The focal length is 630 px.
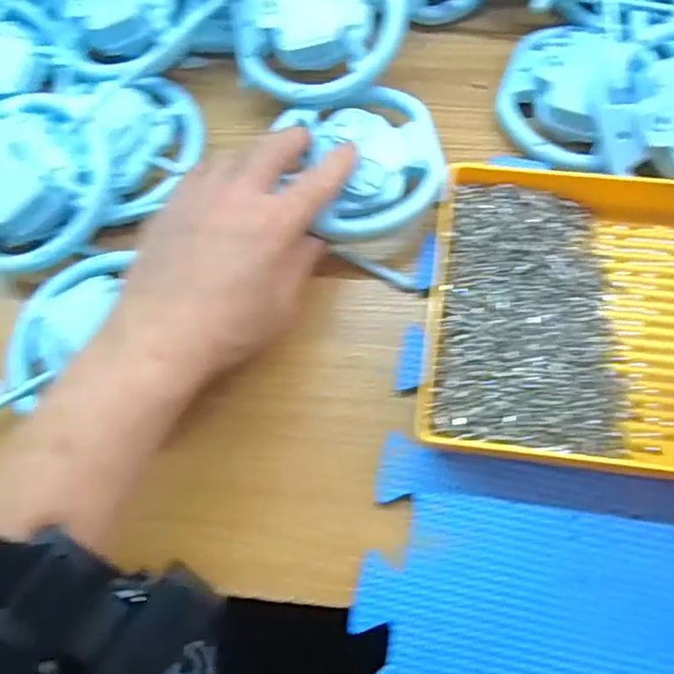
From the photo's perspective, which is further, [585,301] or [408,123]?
[408,123]

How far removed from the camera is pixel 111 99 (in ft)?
1.204

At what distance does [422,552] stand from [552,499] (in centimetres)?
6.7

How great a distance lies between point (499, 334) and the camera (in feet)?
0.987

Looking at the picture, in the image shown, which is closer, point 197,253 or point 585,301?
point 197,253

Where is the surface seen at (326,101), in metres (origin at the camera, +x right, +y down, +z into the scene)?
(-0.006, -0.140, 0.358)

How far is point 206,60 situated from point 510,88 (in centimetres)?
20.5

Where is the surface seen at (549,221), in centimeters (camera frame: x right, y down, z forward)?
(11.3, -6.2, 31.9)

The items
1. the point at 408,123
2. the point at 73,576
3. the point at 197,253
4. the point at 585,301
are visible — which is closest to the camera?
the point at 73,576

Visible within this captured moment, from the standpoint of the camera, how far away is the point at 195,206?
0.292 meters

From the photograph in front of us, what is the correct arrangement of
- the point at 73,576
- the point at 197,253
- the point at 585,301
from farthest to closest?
the point at 585,301, the point at 197,253, the point at 73,576

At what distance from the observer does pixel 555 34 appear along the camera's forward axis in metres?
0.361

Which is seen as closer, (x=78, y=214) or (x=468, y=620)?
(x=468, y=620)

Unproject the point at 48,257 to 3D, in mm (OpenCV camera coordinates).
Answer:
(-156, -46, 357)

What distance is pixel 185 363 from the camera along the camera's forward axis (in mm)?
269

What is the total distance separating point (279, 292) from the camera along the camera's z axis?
0.301 meters

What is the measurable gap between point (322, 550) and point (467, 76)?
0.296m

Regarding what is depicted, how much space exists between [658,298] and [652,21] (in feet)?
0.579

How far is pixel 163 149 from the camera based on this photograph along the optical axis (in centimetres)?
38.0

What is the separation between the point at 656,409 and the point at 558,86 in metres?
0.191

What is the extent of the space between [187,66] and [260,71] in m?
0.078

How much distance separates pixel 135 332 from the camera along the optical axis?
26.2 cm

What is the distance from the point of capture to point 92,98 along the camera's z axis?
372 millimetres
